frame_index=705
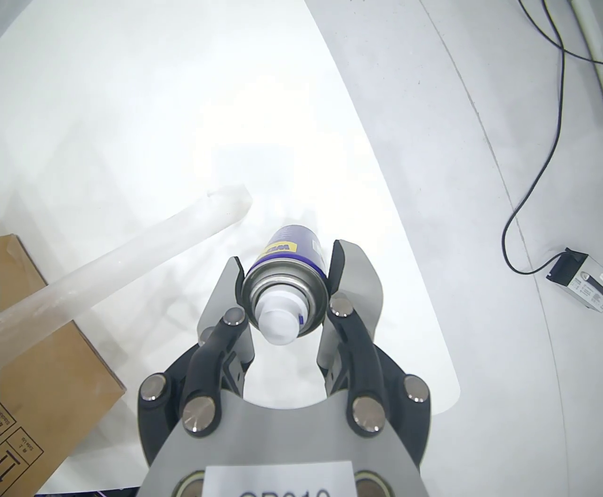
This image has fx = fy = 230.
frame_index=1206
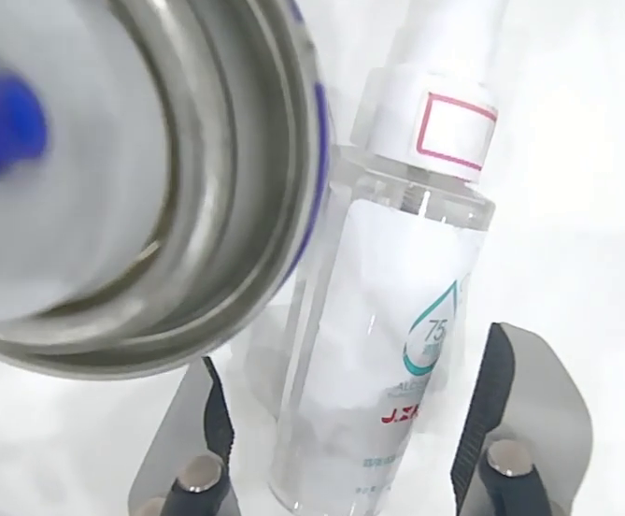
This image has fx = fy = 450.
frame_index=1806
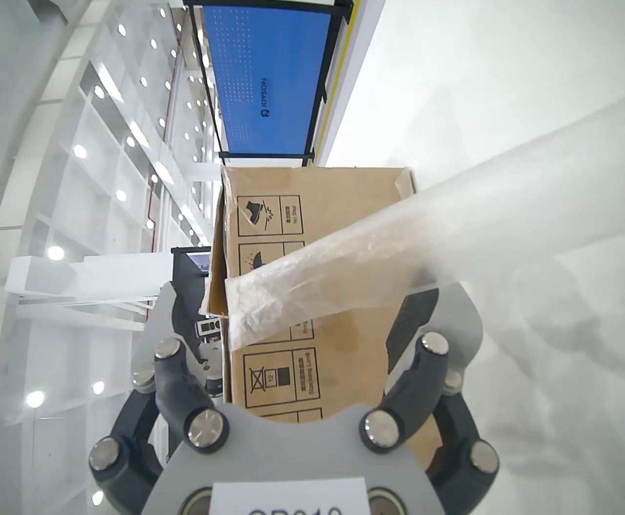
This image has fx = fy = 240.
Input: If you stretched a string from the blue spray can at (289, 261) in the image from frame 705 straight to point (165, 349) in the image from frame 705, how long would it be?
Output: roughly 0.247 m
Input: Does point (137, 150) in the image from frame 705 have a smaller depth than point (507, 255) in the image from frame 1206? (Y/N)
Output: N
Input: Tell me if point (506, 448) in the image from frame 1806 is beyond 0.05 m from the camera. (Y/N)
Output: Y
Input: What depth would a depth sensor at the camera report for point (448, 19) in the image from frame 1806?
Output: roughly 0.148 m
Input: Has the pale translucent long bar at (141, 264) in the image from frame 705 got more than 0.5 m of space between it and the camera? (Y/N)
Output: N
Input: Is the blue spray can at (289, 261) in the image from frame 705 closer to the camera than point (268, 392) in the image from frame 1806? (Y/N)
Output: Y
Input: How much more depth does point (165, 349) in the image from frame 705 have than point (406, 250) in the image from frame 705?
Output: roughly 0.052 m
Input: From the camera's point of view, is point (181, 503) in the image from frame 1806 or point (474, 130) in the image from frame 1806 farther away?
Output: point (474, 130) in the image from frame 1806
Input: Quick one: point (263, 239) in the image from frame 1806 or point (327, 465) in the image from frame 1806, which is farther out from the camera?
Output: point (263, 239) in the image from frame 1806
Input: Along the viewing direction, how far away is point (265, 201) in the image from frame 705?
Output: roughly 0.211 m
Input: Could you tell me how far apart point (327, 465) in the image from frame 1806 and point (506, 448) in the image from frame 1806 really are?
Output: roughly 0.160 m
